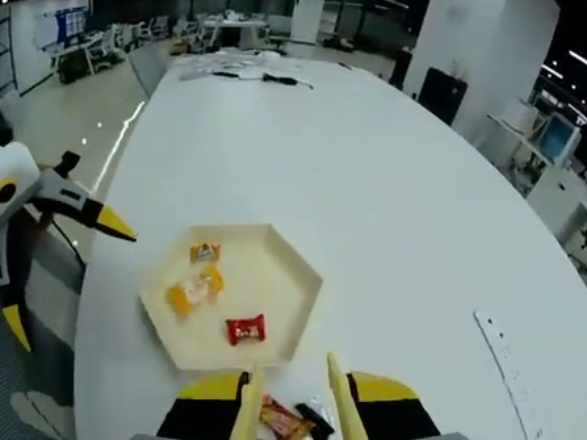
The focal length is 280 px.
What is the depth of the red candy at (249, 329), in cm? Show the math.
Physical size ≈ 4.2 cm
Edges: (227, 333), (265, 327)
Size in pixels = √((265 - 227)² + (333 - 327)²) = 38 px
Distance = focal length · physical size / size in pixels = 280 · 4.2 / 38 = 30.9 cm
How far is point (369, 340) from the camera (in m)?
0.332
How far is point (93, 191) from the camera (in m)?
1.713
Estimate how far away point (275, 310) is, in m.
0.333
